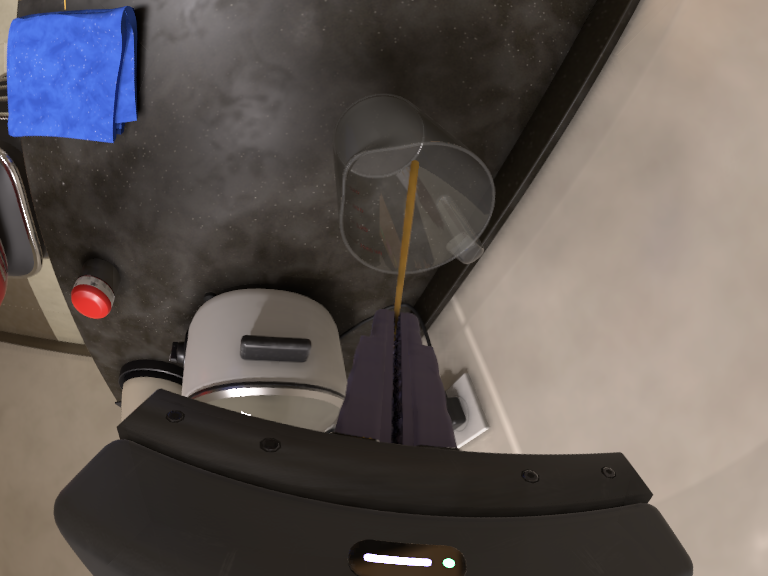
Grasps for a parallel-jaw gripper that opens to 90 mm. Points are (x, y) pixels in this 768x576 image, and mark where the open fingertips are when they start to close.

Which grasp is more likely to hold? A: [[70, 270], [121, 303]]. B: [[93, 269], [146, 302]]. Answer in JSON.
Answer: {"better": "A", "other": "slips"}

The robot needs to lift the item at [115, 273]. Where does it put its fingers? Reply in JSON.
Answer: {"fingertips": [[70, 275], [120, 300]]}

